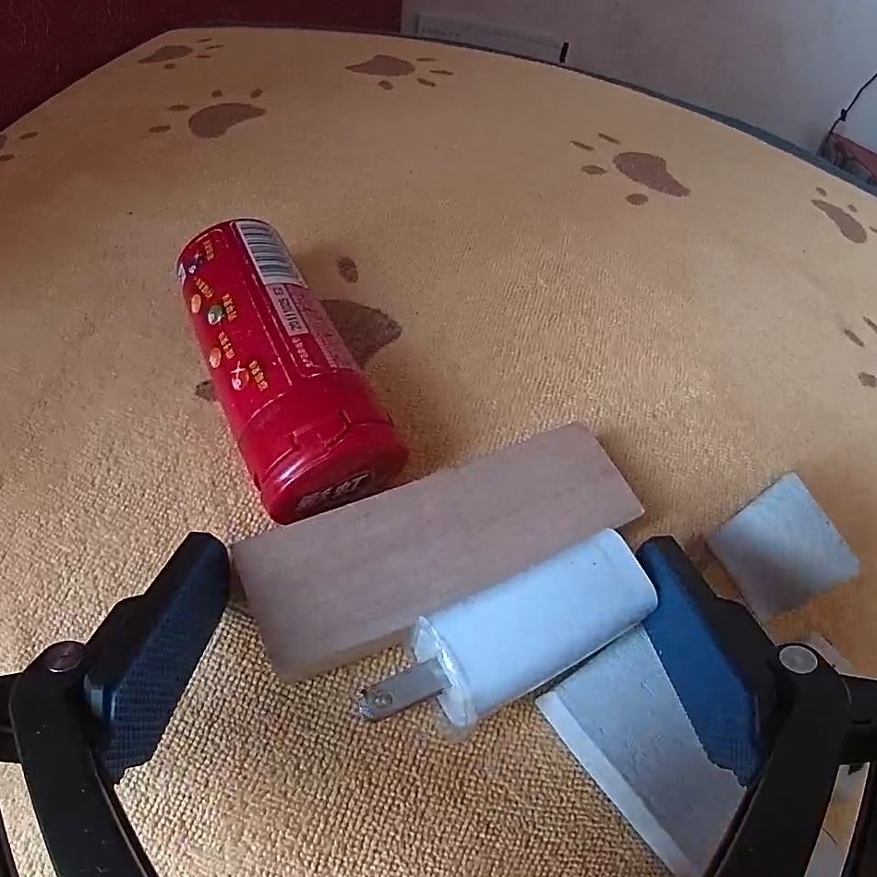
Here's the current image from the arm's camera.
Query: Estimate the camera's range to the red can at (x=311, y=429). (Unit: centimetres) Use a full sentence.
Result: The distance from the camera to the red can at (x=311, y=429) comes out to 11.3 centimetres.
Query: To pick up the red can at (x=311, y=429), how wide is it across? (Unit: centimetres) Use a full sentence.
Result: The width of the red can at (x=311, y=429) is 3.2 centimetres.
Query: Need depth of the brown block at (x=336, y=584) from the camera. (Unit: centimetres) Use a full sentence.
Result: From the viewpoint of this photo, the brown block at (x=336, y=584) is 10.6 centimetres away.
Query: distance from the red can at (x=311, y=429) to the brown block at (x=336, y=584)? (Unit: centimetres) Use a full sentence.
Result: The Euclidean distance from the red can at (x=311, y=429) to the brown block at (x=336, y=584) measures 3.2 centimetres.
